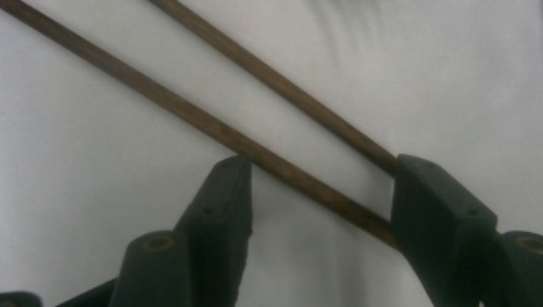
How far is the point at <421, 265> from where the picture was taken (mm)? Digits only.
76
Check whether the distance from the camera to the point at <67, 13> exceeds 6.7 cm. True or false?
true
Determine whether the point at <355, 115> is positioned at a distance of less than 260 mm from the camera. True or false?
true
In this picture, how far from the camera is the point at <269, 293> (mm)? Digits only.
114
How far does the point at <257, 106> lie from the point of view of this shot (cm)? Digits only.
11.2
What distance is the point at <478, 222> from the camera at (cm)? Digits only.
6.2
